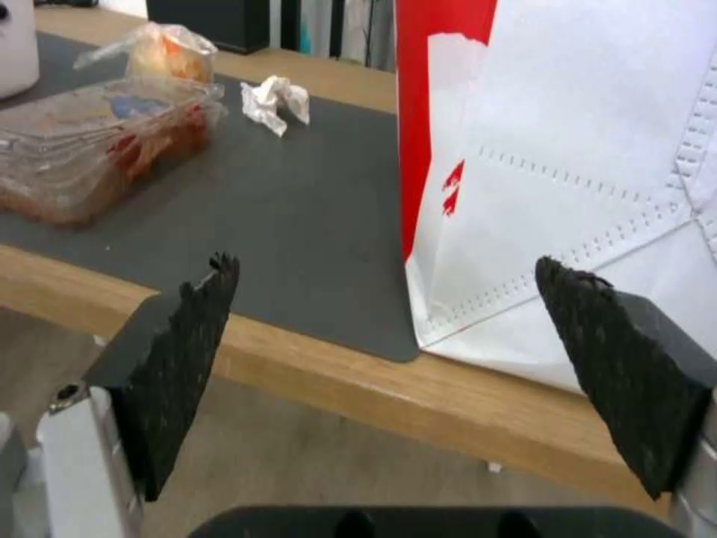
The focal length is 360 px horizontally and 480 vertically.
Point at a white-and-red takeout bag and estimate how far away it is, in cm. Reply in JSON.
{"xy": [556, 118], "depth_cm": 16.5}
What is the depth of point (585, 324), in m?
0.101
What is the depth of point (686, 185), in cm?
15.9
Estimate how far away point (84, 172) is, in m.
0.259
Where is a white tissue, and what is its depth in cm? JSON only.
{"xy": [262, 99], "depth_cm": 41.8}
